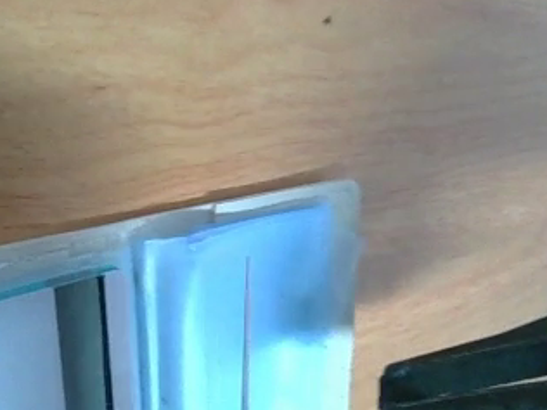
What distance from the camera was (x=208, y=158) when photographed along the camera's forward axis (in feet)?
0.572

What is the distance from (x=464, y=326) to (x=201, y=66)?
0.194m

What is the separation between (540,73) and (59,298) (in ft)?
0.856

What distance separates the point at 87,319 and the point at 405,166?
14.1cm

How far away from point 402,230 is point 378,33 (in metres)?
0.072

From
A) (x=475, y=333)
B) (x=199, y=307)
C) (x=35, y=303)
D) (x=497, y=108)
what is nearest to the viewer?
(x=35, y=303)

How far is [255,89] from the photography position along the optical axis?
0.184m

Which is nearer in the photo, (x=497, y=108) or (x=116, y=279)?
(x=116, y=279)

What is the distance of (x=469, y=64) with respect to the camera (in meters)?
0.271

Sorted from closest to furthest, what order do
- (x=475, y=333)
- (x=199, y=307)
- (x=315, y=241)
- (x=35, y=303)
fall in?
(x=35, y=303) → (x=199, y=307) → (x=315, y=241) → (x=475, y=333)

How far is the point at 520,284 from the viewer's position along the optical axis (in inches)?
13.72

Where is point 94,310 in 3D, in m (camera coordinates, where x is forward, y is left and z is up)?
(0.145, 0.039, -0.023)

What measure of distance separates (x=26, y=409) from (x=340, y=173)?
0.399ft

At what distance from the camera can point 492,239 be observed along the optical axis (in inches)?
12.35

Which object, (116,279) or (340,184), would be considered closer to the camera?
(116,279)

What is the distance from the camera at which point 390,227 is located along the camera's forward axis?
0.246 metres

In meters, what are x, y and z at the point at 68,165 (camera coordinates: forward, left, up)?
(0.144, 0.044, 0.008)

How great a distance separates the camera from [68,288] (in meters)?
0.139

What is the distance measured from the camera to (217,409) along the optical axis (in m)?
0.178

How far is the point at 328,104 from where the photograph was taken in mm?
208

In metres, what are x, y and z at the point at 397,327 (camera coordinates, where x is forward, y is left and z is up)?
(0.260, -0.047, -0.047)

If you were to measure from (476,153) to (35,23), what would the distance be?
202mm
